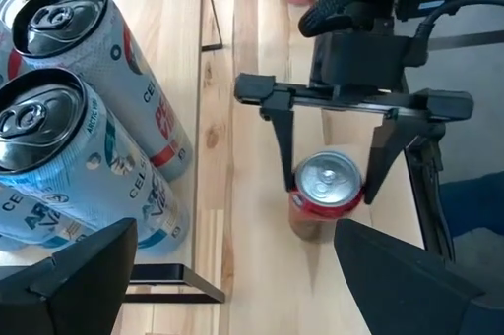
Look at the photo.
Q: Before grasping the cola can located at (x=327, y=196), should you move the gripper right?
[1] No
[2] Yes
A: [2] Yes
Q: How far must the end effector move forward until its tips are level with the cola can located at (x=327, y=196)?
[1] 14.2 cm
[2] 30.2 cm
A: [1] 14.2 cm
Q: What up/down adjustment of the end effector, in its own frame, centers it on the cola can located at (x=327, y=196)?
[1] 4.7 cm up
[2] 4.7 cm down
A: [2] 4.7 cm down
